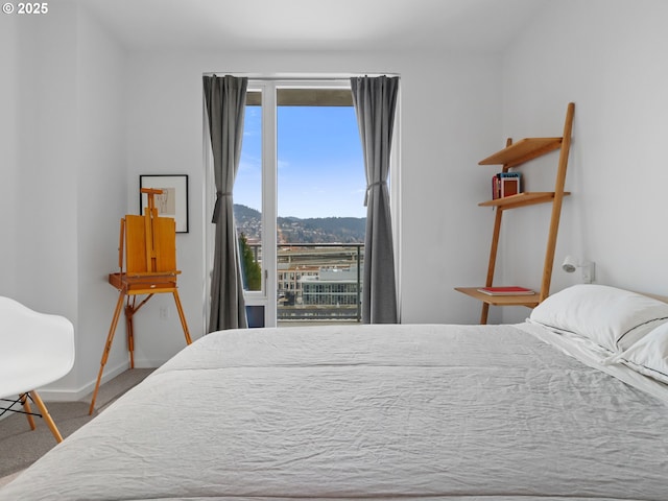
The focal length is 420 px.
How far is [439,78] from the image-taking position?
3570mm

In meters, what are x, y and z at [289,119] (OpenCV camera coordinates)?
(-0.40, -1.18, 3.76)

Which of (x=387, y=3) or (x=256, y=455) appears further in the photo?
(x=387, y=3)

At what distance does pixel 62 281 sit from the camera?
2850 millimetres

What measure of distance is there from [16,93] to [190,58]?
134 centimetres

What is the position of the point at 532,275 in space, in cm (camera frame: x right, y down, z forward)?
(148, 18, 309)

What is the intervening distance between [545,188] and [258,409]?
2609 millimetres

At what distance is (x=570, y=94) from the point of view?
256 cm

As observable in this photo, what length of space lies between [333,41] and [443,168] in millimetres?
1384

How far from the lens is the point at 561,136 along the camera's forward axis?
104 inches

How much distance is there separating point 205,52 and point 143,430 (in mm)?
3419

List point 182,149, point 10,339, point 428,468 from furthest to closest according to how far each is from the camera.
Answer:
point 182,149 → point 10,339 → point 428,468

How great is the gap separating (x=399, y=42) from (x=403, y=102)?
1.54ft

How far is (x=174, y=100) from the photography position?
3.54 m

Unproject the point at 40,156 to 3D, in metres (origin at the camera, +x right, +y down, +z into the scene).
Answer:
(-2.00, -0.64, 2.84)

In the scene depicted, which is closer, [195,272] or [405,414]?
[405,414]

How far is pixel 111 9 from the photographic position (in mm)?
2945

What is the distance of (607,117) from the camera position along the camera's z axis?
7.23 ft

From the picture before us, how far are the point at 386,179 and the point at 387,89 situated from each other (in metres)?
0.77

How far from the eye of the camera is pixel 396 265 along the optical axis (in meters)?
3.69

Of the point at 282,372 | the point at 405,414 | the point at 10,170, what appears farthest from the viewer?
the point at 10,170

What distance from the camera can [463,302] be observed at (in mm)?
3598

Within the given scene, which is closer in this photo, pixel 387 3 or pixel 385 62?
pixel 387 3
